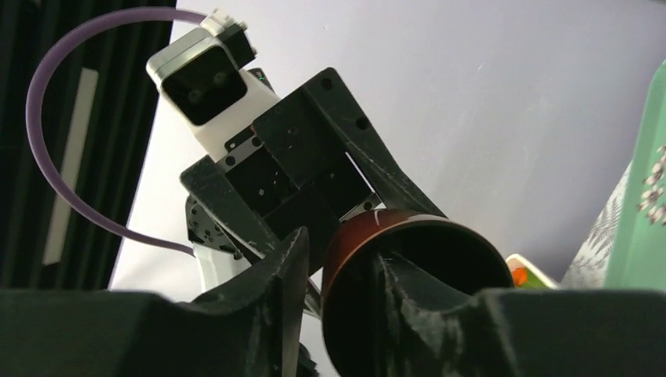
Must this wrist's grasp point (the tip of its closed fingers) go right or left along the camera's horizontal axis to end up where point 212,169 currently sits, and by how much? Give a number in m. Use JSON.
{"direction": "left", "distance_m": 0.068}

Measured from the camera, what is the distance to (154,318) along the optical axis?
33 mm

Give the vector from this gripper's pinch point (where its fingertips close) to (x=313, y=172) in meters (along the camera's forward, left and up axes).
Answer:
(0.066, 0.013, 0.031)

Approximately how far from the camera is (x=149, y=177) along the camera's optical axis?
73.7 cm

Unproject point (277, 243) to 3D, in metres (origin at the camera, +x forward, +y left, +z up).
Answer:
(0.177, 0.030, -0.027)

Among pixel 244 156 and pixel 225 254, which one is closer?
pixel 244 156

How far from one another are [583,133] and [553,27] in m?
0.193

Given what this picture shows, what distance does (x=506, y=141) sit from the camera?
24.84 inches

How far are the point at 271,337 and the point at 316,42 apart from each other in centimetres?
69.3

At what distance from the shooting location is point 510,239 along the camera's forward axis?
25.81 inches

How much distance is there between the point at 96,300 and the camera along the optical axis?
3.5cm

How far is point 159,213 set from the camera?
74.5 centimetres

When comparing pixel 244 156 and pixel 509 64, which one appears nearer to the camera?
pixel 244 156

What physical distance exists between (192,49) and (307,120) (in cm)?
7.5

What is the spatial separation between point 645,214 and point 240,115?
0.544 m

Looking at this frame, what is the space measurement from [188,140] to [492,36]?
0.626 metres

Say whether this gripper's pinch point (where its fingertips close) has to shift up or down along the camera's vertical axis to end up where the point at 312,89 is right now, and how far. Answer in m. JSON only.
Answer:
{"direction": "up", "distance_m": 0.078}

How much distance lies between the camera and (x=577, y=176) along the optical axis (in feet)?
2.009

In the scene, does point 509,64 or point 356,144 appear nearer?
point 356,144

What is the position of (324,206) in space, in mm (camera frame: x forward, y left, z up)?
(218, 7, -9)

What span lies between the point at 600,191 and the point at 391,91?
421 millimetres

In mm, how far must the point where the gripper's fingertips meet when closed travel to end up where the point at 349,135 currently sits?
65

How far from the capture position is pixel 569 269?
57.8cm

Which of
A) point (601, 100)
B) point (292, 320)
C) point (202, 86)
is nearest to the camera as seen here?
point (292, 320)

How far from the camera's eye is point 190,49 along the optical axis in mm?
184

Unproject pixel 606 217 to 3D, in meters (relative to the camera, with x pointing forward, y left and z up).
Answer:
(0.542, -0.437, -0.040)

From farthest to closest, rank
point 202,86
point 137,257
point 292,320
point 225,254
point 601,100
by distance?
point 137,257 → point 601,100 → point 225,254 → point 202,86 → point 292,320
